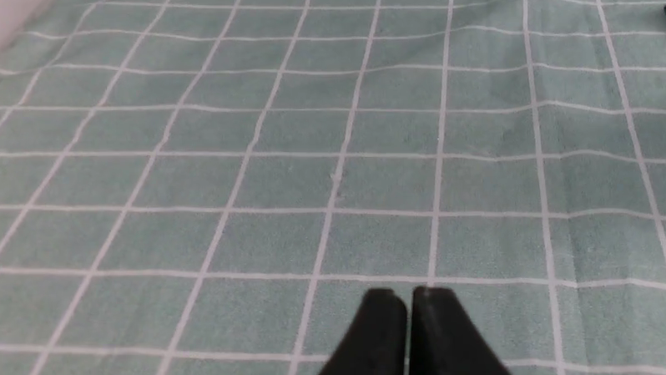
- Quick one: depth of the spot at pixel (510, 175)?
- 13.6 inches
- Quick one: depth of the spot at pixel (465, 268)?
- 12.0 inches
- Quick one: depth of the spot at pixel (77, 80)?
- 17.4 inches
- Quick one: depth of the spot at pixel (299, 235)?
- 12.9 inches
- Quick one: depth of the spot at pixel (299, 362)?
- 10.9 inches
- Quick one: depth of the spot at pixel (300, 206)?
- 13.4 inches
